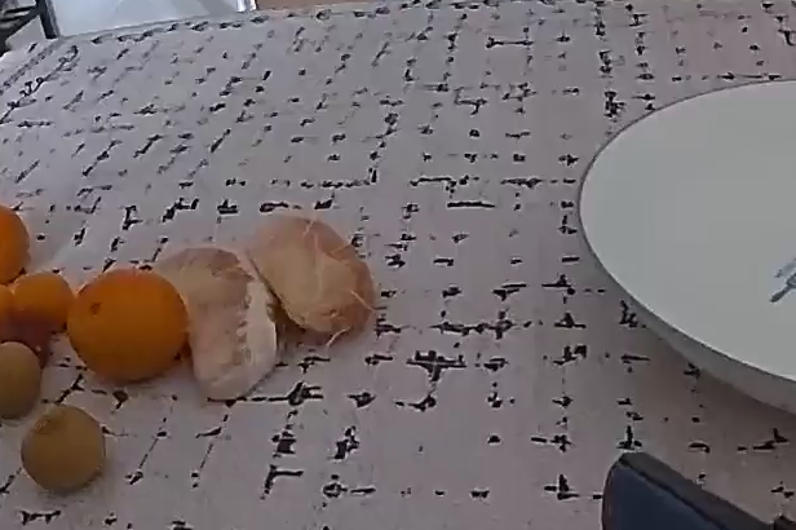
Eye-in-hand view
**With pixel x increasing to the right, is the small orange near x=129, y=327's x-coordinate minus the image centre's x positive or negative?**
Negative

**Scanning the photo from its right edge to its left, does the centre come before or after the small orange near x=129, y=327?**
Before

**Going by the picture, should the brown fruit near x=65, y=444 be shifted right or left to make it more off-centre?**
Left

**If the brown fruit near x=65, y=444 were shoved to the right across the picture, would it head toward the middle or the edge?**
The middle

